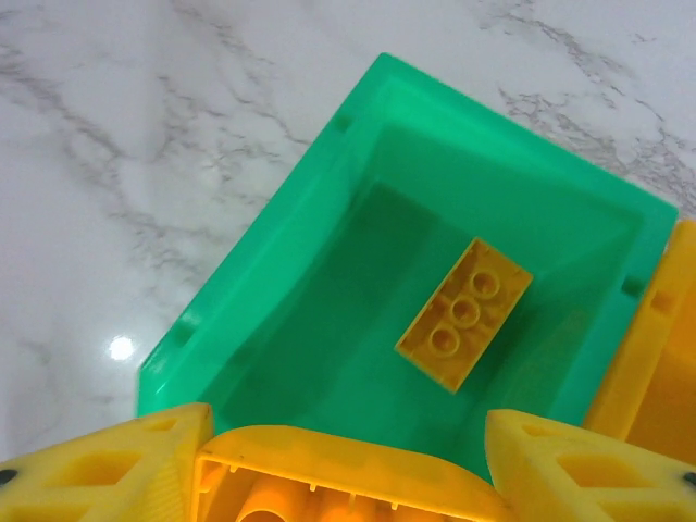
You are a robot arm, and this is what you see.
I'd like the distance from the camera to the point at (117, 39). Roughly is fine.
~26 centimeters

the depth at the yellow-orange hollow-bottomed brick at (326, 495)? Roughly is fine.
~9 centimeters

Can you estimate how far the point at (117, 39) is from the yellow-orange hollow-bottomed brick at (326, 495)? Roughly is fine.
~28 centimeters

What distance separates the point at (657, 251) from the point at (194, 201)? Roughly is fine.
~21 centimeters

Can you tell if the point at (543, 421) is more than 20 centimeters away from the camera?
No

